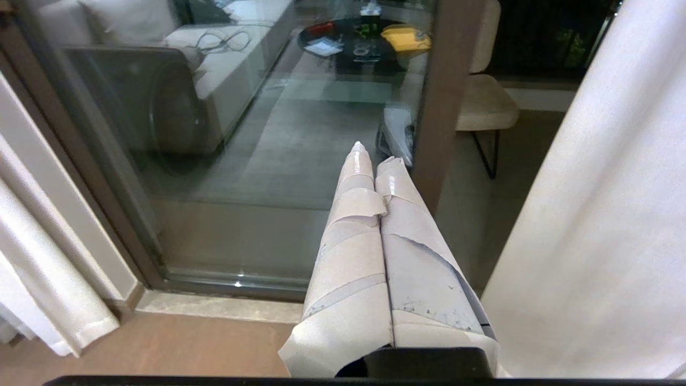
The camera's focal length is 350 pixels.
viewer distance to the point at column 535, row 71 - 2.303m.
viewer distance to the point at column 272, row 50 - 0.717m.
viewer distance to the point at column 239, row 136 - 0.878m.
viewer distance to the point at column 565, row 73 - 2.283m.
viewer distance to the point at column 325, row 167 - 0.917m.
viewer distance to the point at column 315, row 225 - 1.083m.
